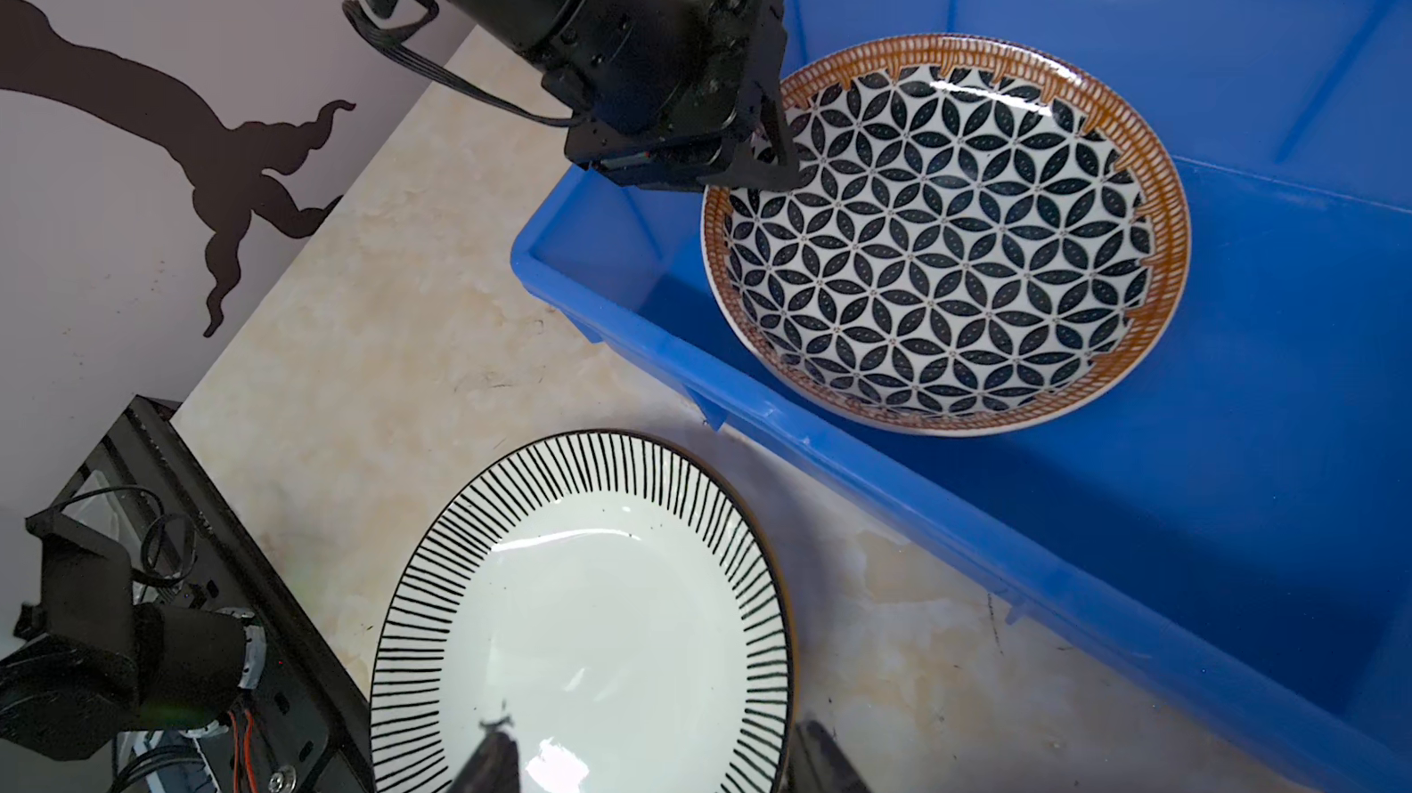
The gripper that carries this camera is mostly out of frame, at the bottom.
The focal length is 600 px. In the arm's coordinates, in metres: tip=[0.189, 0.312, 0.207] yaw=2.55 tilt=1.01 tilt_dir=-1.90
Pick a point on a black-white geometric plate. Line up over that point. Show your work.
Black-white geometric plate: at (588, 610)
Spot straight below the gripper: (816, 753)
Gap right in the picture: about -0.108 m
Gap up in the picture: about 0.065 m
Picture right, in the arm's axes = (cos(yaw), sin(yaw)) = (cos(2.55), sin(2.55)) = (-0.830, 0.558)
Picture up, in the arm's axes = (-sin(yaw), cos(yaw)) = (-0.558, -0.830)
Move = gap right * picture right + gap up * picture up = -0.108 * (-0.830, 0.558) + 0.065 * (-0.558, -0.830) = (0.053, -0.114) m
Target = tip + move = (0.189, 0.312) + (0.053, -0.114) = (0.242, 0.198) m
Length of the move = sqrt(0.053^2 + (-0.114)^2) = 0.126 m
Lined up to begin with (within 0.02 m)? 0.126 >= 0.02, so no
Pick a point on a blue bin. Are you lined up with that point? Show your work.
Blue bin: at (1259, 528)
Spot straight below the gripper: (816, 753)
Gap right in the picture: about 0.174 m
Gap up in the picture: about 0.069 m
Picture right, in the arm's axes = (cos(yaw), sin(yaw)) = (cos(2.55), sin(2.55)) = (-0.830, 0.558)
Picture up, in the arm's axes = (-sin(yaw), cos(yaw)) = (-0.558, -0.830)
Move = gap right * picture right + gap up * picture up = 0.174 * (-0.830, 0.558) + 0.069 * (-0.558, -0.830) = (-0.183, 0.040) m
Target = tip + move = (0.189, 0.312) + (-0.183, 0.040) = (0.006, 0.352) m
Length of the move = sqrt((-0.183)^2 + 0.040^2) = 0.187 m
Lined up (within 0.02 m)? 0.187 >= 0.02, so no
